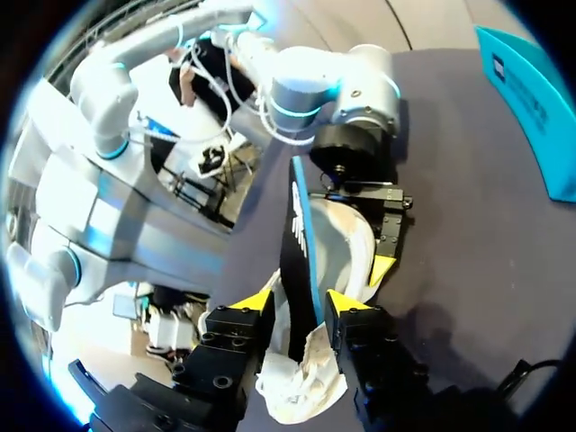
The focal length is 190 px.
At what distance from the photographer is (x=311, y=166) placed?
1.230 ft

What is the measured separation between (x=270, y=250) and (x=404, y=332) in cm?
26.1

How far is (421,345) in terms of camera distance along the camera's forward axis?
0.146 meters

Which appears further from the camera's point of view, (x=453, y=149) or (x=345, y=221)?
(x=453, y=149)

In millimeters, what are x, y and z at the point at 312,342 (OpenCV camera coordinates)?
(9, 88, 117)

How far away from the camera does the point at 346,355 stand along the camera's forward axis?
6.5 cm

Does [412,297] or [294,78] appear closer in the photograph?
[412,297]

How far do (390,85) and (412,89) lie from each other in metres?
0.190

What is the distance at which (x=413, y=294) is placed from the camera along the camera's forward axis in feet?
0.588

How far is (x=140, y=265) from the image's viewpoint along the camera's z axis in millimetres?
495

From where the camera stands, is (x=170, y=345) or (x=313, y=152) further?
(x=170, y=345)

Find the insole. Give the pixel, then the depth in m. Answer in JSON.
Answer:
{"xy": [299, 234], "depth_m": 0.159}

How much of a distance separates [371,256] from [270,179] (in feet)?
1.104

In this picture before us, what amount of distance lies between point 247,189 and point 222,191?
0.550 m

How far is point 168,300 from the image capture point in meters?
1.670

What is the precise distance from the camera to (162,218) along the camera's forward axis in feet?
1.801

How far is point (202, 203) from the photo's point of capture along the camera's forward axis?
8.385 ft

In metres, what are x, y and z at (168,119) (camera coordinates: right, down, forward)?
(-1.864, -1.447, 1.911)
